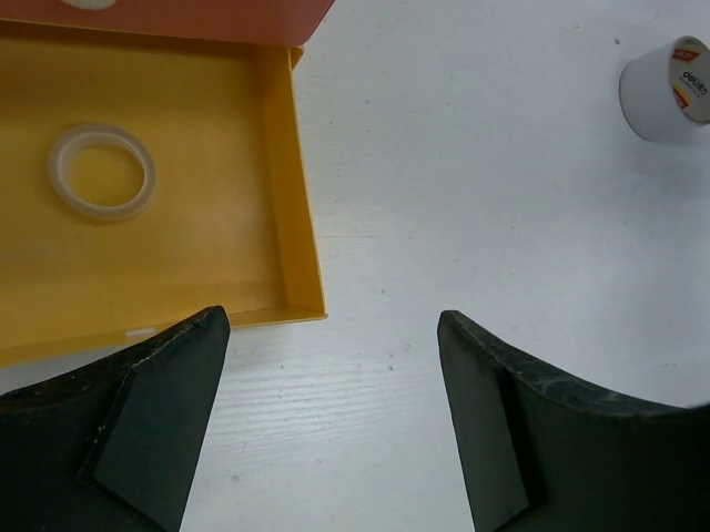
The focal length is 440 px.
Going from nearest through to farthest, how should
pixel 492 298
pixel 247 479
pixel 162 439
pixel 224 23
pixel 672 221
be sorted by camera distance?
1. pixel 162 439
2. pixel 224 23
3. pixel 247 479
4. pixel 492 298
5. pixel 672 221

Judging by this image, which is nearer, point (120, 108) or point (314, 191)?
point (120, 108)

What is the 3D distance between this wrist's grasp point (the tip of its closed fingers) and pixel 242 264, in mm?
140

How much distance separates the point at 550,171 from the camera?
0.383 meters

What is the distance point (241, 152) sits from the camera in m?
0.276

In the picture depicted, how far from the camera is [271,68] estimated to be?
252 millimetres

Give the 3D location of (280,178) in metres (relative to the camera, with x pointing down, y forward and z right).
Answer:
(-0.056, 0.267, -0.041)

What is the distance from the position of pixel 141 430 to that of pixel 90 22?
6.68 inches

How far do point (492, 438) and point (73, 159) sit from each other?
0.831ft

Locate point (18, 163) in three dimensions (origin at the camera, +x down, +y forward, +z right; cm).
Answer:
(-5.7, 23.0, -17.5)

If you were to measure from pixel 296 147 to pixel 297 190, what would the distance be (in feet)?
0.074

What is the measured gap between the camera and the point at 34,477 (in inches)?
2.39

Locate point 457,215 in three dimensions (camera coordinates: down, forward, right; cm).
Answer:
(-4.3, 34.1, 8.7)

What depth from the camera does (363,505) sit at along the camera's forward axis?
300 millimetres

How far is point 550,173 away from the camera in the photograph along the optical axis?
38.3cm

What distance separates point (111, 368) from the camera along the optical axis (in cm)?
9.1

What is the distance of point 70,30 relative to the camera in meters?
0.239

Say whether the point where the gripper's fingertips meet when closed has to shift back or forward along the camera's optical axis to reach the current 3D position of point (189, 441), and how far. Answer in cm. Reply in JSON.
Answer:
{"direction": "back", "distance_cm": 3.3}

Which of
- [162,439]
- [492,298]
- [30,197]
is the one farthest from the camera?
[492,298]

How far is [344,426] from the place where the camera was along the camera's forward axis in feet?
0.974

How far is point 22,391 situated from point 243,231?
202 mm

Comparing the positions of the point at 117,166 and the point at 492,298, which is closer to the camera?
the point at 117,166

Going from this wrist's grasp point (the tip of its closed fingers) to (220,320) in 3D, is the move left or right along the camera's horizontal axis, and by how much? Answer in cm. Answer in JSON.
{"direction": "left", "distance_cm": 3.7}

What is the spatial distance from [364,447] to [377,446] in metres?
0.010

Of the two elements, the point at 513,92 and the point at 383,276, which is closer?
the point at 383,276

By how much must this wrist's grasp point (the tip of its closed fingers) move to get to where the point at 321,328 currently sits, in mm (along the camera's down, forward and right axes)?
(23, 144, -12)

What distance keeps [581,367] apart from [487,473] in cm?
34.2
